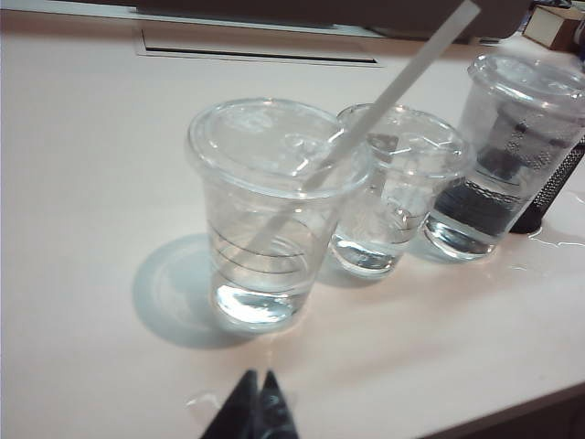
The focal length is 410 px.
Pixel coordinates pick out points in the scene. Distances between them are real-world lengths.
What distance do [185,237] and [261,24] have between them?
0.576m

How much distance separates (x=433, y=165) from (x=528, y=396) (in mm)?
161

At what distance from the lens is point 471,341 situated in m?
0.295

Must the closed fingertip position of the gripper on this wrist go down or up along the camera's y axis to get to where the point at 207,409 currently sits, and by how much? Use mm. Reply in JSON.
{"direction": "down", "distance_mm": 65}

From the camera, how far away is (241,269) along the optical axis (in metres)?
0.227

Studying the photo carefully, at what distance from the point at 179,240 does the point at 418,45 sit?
0.732m

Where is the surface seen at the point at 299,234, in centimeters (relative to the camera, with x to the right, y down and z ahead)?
(0.0, 0.7, 21.0)

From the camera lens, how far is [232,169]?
18.8cm

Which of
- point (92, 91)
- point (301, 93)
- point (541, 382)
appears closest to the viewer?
point (541, 382)

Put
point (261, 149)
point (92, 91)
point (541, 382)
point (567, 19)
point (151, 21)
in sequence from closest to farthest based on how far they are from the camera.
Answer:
point (261, 149)
point (541, 382)
point (92, 91)
point (151, 21)
point (567, 19)

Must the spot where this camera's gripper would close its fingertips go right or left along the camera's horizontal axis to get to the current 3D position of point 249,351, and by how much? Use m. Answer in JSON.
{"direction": "left", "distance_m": 0.023}

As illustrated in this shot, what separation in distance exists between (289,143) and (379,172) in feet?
0.234

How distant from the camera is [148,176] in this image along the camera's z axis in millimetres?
373

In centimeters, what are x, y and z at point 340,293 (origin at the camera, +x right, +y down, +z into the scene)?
(3.0, 5.4, 30.7)

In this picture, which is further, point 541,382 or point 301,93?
point 301,93

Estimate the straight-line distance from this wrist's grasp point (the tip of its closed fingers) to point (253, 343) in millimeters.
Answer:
173

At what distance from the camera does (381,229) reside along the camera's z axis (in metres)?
0.289

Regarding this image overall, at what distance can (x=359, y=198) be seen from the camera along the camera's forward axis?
0.914ft

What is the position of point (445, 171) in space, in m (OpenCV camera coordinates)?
(0.092, -0.031, 0.262)

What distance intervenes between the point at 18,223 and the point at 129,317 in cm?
12.2

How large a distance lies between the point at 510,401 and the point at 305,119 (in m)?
0.217

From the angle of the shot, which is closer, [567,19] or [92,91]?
[92,91]

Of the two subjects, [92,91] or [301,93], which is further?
[301,93]

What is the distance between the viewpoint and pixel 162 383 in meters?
0.233

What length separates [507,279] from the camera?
35.2 centimetres

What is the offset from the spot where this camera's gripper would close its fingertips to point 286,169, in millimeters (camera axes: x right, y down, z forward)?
(3, -62, 101)

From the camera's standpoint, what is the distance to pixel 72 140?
39.4 cm
